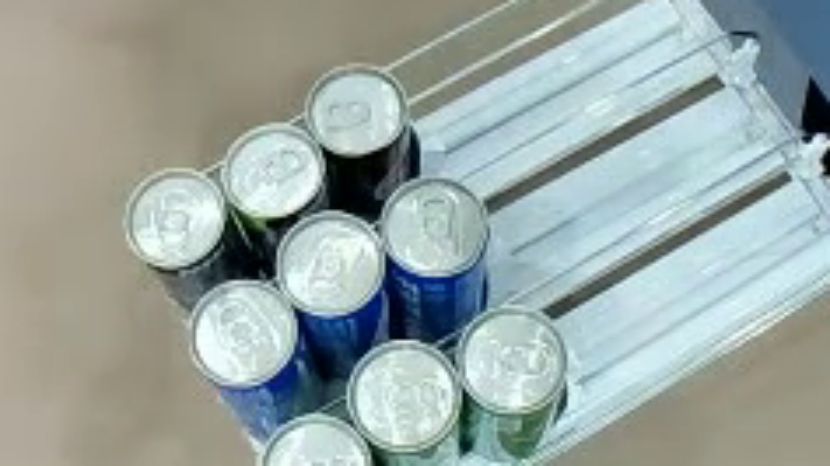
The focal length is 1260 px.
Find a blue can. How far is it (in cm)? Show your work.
Pixel: (250, 348)
Opposite edges: (212, 381), (297, 326)
Apparent size = sqrt((297 - 212)^2 + (381 - 326)^2) = 101 px
True size ≈ 4.7 cm
Depth = focal length * true size / apparent size = 1260 * 4.7 / 101 = 58.6 cm
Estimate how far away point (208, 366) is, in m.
0.567
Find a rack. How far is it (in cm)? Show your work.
Pixel: (663, 208)
Opposite edges: (394, 63), (616, 420)
Apparent size = sqrt((616 - 394)^2 + (420 - 63)^2) = 420 px
True size ≈ 26.1 cm
Depth = focal length * true size / apparent size = 1260 * 26.1 / 420 = 78.3 cm
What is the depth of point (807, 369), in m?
0.731
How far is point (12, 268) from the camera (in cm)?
72.2
